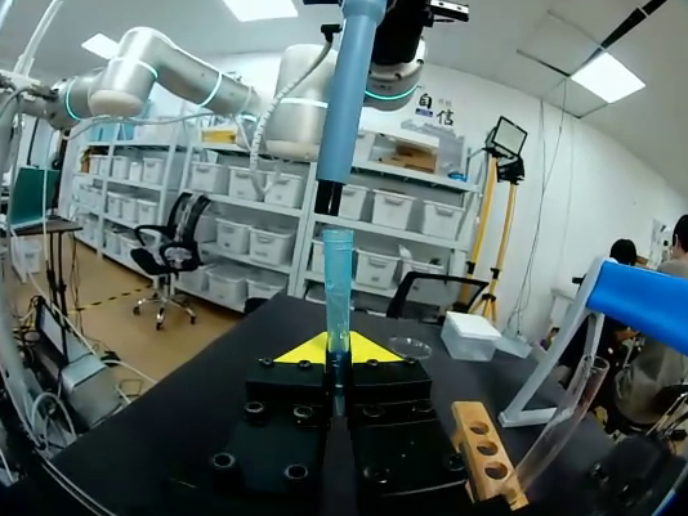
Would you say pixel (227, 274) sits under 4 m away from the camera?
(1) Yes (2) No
1

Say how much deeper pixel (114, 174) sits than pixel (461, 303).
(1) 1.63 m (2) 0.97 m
2

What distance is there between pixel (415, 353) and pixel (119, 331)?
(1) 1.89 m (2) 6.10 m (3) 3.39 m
1

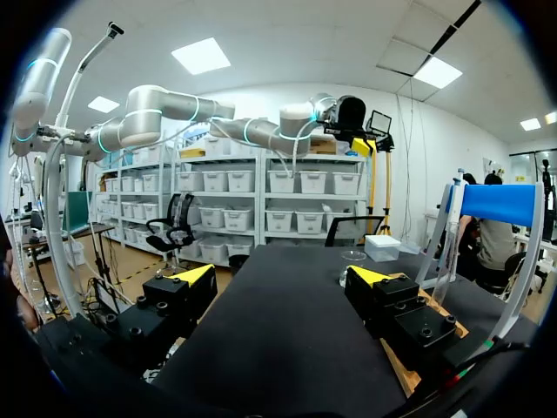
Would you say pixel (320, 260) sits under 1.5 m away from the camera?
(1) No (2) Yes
2

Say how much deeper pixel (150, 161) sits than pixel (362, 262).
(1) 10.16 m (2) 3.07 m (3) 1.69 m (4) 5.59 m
3

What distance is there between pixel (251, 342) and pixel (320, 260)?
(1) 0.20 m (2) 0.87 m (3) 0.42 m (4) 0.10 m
3

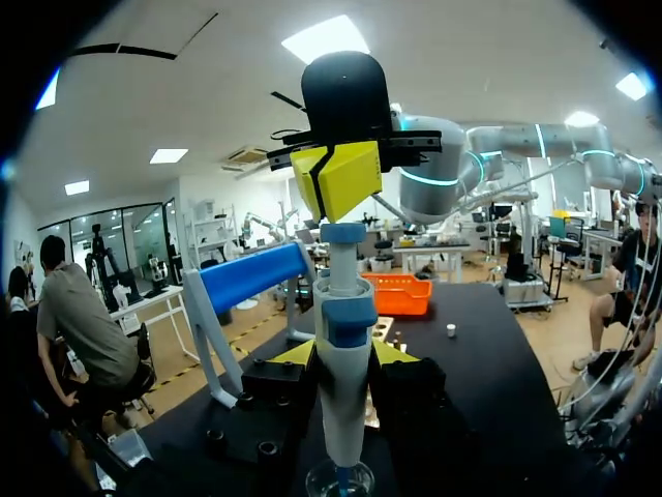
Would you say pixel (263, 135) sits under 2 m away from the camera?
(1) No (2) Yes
1

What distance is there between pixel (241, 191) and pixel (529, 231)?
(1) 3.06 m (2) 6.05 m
2

